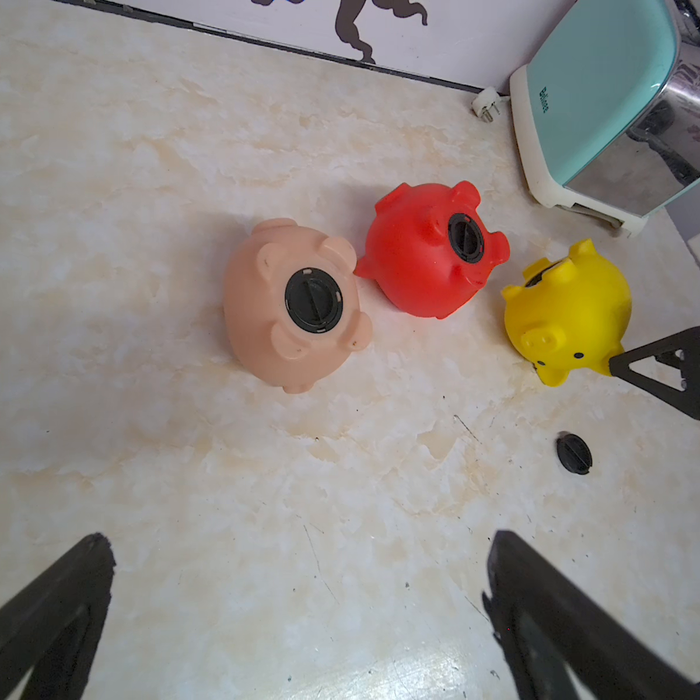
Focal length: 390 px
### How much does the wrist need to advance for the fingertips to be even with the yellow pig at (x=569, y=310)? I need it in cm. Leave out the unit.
27.0

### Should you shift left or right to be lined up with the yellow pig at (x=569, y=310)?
right

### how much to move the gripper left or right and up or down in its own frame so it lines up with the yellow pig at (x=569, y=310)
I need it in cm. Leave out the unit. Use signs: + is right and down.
(25.1, 5.6)

